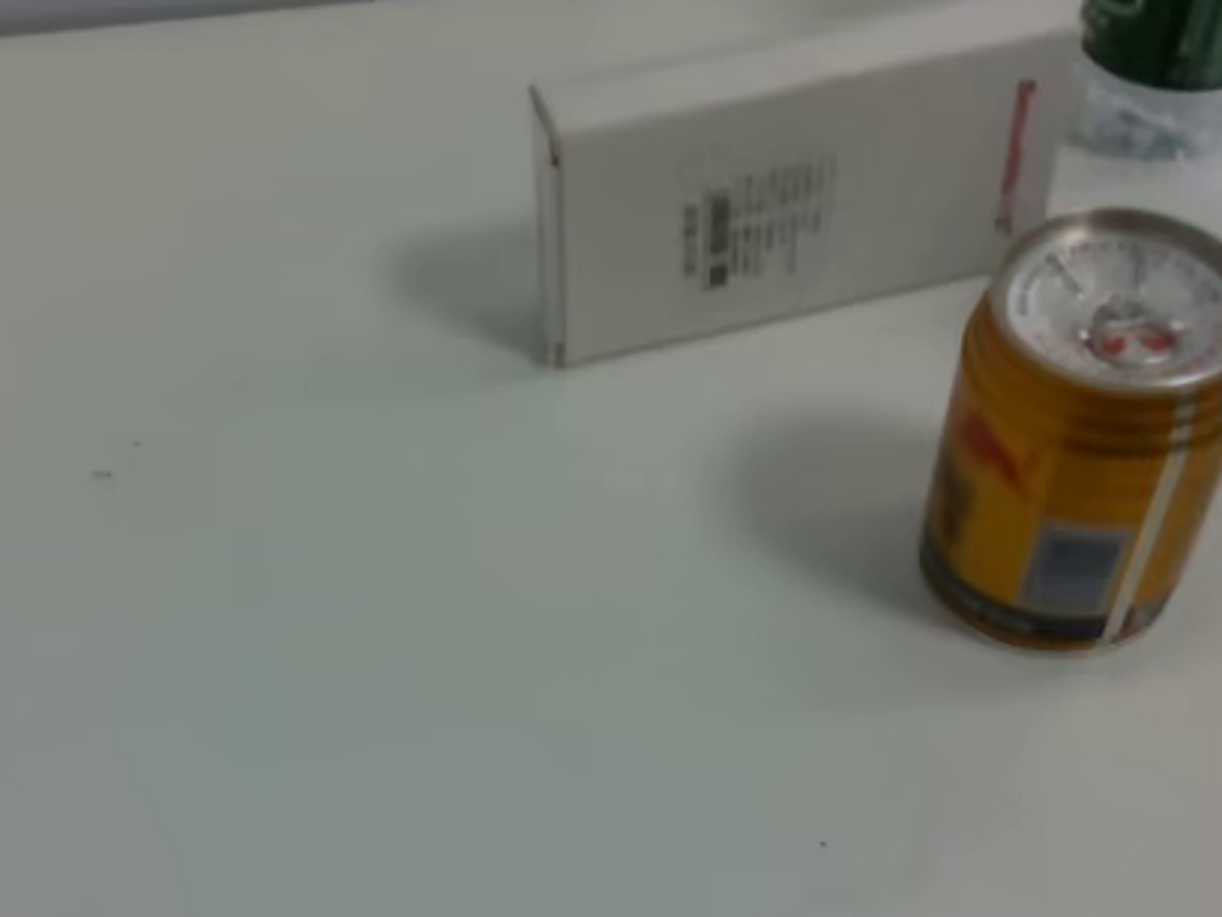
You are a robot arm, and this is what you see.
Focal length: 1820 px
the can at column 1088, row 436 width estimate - 6 centimeters
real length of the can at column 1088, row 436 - 10 centimeters
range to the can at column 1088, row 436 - 39 centimeters
